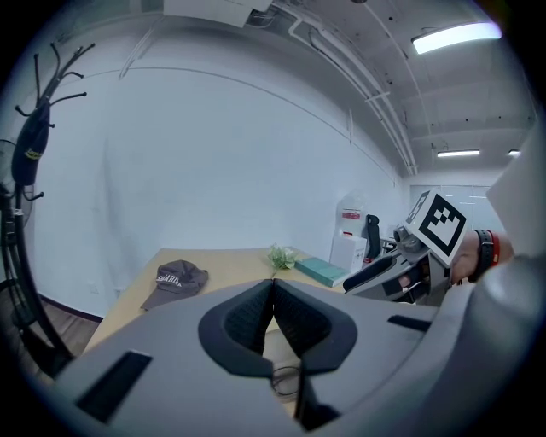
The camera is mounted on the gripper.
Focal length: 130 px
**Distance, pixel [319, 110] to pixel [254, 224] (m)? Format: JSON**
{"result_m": 1.73}

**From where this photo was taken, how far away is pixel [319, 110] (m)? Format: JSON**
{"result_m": 1.41}

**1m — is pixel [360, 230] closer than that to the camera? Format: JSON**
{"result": false}

